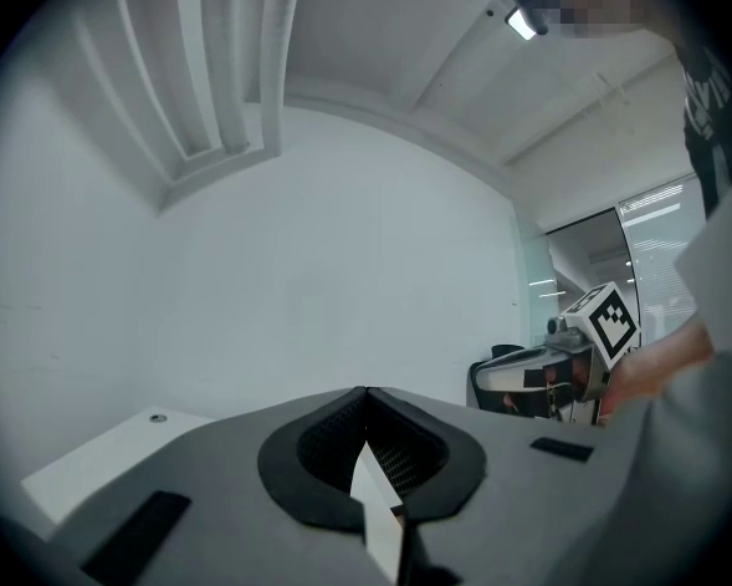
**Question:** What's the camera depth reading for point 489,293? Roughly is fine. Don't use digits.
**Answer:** one thousand one hundred fifty-one millimetres

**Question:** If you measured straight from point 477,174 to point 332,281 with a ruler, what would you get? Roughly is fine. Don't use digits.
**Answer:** two thousand forty-six millimetres

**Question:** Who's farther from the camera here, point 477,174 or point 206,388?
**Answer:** point 477,174

